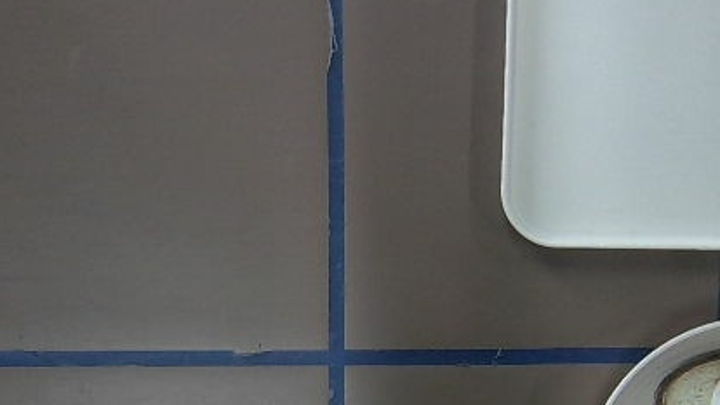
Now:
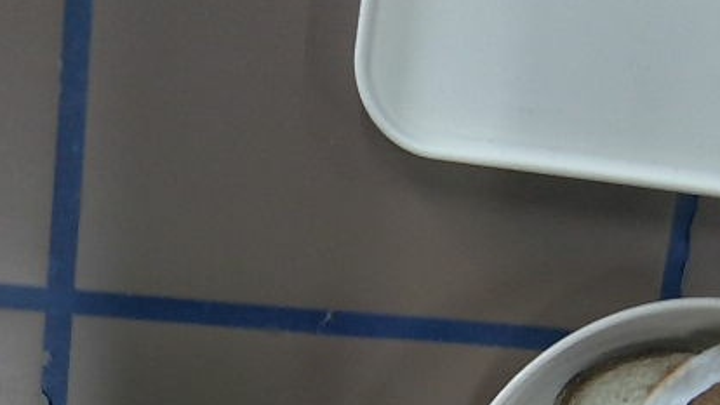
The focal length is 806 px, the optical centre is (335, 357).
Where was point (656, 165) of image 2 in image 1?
[702, 236]
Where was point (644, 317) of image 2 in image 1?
[704, 333]
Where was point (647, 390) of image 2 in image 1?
[715, 381]
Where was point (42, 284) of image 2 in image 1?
[326, 348]
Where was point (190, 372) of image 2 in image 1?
[416, 395]
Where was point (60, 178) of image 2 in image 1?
[332, 285]
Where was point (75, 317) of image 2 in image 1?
[346, 367]
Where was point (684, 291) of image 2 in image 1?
out of view
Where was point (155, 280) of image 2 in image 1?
[391, 340]
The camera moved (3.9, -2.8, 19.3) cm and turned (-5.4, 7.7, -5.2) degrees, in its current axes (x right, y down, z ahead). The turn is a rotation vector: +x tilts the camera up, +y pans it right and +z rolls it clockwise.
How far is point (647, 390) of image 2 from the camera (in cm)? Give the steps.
Same point in image 1: (715, 381)
Lens distortion: small
With the camera's turn undone = (715, 381) rotated by (5.4, -7.7, 5.2) degrees = (590, 334)
Shift in x = 590 - 647 = -57 px
Pixels from centre = 590 - 335 = 255 px
Depth = (focal length · move right - pixels from centre · move ahead) / shift = (806 · 3.9 - 255 · 19.3) / (-57) = (3143.4 - 4921.5) / (-57) = -1778.1 / (-57) = 31.2 cm
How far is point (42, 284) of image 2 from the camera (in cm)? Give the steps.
Same point in image 1: (326, 348)
Lens distortion: small
With the camera's turn undone = (326, 348) rotated by (5.4, -7.7, 5.2) degrees = (221, 265)
Shift in x = 221 - 42 = 179 px
Pixels from centre = 221 - 335 = -114 px
Depth = (focal length · move right - pixels from centre · move ahead) / shift = (806 · 3.9 - (-114) · 19.3) / 179 = (3143.4 - (-2200.2)) / 179 = 5343.6 / 179 = 29.9 cm
